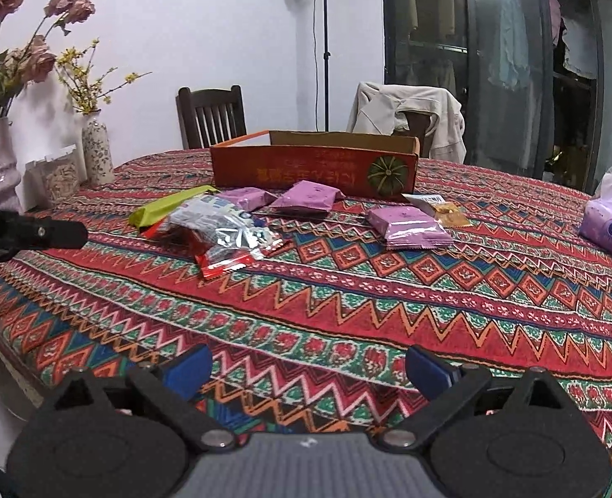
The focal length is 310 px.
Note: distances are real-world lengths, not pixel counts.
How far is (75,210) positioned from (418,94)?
1295mm

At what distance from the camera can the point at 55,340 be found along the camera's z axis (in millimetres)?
173

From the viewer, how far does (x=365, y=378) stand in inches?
6.07

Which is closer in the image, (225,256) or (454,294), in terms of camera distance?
(454,294)

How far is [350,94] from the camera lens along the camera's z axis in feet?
5.887

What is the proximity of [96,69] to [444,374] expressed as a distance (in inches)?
38.84

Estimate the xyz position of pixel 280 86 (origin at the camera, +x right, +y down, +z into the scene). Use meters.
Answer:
(-0.153, -0.974, 1.670)

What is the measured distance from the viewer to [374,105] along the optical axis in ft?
4.070

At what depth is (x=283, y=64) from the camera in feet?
5.372

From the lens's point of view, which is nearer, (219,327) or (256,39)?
(219,327)

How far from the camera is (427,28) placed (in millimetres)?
1590

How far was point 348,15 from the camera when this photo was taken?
5.069ft

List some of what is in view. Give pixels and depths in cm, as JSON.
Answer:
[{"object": "zigzag woven tablecloth", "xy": [350, 307], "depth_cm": 20.9}, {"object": "long red cardboard box", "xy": [313, 170], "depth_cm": 42.7}]

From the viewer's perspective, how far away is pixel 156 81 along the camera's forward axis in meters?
0.835

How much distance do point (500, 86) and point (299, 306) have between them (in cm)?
239.2

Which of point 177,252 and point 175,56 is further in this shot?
point 175,56

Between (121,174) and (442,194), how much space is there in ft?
2.361

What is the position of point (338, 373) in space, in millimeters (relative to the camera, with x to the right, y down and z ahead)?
(18, 67, 158)
